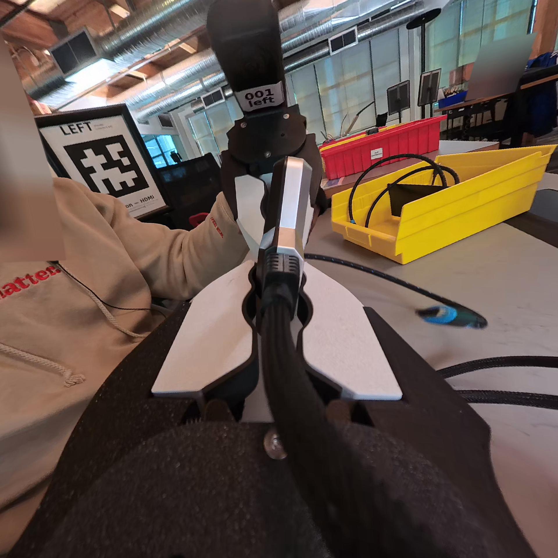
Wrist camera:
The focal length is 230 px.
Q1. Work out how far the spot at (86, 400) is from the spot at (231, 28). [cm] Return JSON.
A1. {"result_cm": 35.7}

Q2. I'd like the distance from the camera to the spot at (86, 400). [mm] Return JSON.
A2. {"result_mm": 257}

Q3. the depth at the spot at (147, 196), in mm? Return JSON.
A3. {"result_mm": 757}

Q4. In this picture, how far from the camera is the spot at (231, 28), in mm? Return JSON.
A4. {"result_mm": 139}

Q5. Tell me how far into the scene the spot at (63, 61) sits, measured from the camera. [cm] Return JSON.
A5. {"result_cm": 303.0}

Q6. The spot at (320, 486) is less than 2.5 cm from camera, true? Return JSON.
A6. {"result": false}

